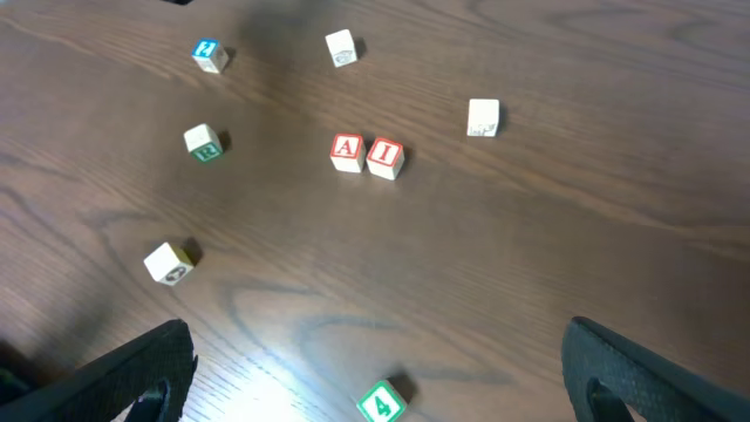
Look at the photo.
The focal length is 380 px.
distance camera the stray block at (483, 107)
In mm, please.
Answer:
roughly 406 mm
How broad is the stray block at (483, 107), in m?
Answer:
roughly 0.031 m
